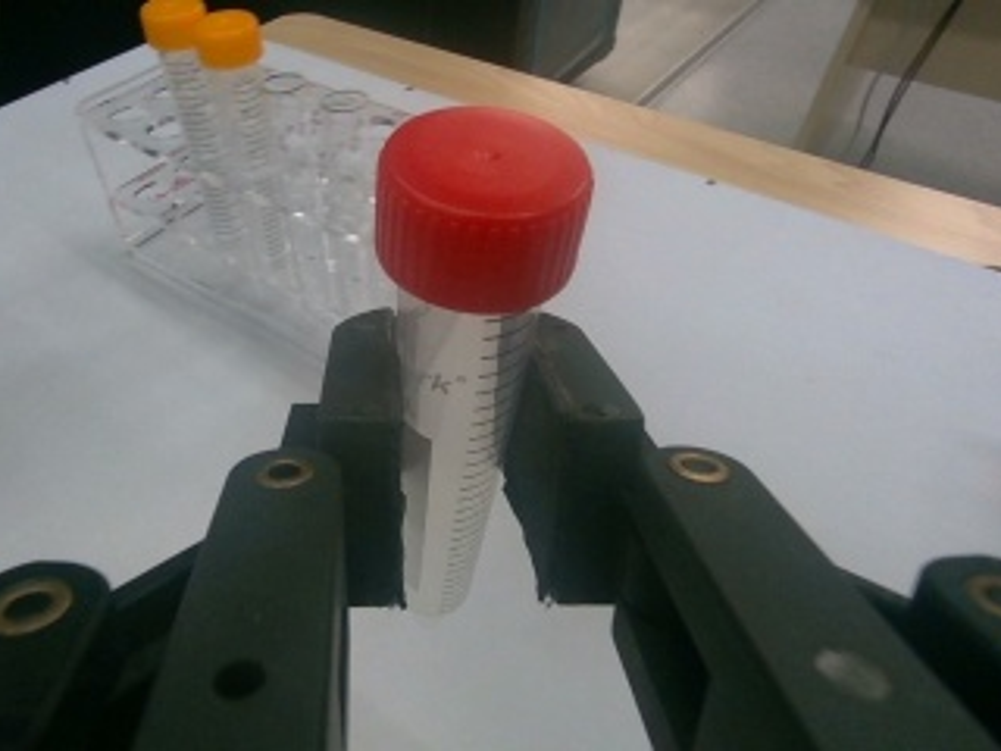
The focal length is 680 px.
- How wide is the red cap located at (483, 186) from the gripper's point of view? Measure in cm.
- 1.9 cm
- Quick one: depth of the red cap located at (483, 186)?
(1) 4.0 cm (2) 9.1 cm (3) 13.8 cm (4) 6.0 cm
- (4) 6.0 cm
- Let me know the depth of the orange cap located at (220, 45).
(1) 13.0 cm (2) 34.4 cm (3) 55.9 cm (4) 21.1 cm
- (4) 21.1 cm
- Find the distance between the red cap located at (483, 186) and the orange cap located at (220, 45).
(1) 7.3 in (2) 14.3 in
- (1) 7.3 in
